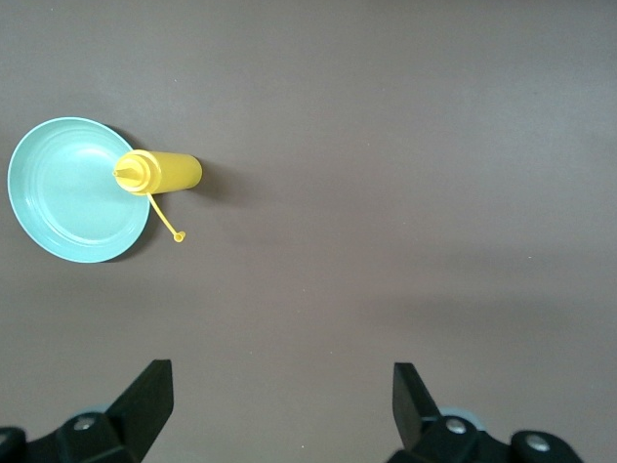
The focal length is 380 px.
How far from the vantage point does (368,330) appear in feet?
1.816

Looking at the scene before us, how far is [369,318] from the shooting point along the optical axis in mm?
550

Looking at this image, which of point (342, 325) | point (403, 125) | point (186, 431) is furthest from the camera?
point (186, 431)

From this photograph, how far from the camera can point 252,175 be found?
1.712 feet

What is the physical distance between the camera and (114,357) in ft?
1.917

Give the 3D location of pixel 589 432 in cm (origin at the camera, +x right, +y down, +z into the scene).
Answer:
(42.7, 30.5, 56.6)

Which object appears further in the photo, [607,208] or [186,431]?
[186,431]

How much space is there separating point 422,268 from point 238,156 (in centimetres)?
30.0

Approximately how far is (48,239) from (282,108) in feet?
1.248

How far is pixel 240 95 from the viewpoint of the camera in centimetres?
50.4

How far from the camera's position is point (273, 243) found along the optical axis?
1.762ft

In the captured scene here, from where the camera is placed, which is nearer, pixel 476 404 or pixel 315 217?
pixel 315 217

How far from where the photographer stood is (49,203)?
53.7 centimetres

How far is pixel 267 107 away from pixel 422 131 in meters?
0.209

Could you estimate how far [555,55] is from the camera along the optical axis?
18.76 inches

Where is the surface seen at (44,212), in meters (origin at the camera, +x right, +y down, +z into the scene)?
(-0.377, -0.027, 0.538)

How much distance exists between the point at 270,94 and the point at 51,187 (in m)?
0.338

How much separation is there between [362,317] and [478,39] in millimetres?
403

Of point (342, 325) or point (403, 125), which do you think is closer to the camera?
point (403, 125)

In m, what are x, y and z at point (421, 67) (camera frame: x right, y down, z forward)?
(0.147, -0.212, 0.488)

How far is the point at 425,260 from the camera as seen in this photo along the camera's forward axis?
53.1 cm

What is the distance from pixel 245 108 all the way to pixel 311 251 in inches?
8.44

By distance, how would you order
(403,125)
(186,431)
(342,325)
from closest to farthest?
(403,125)
(342,325)
(186,431)
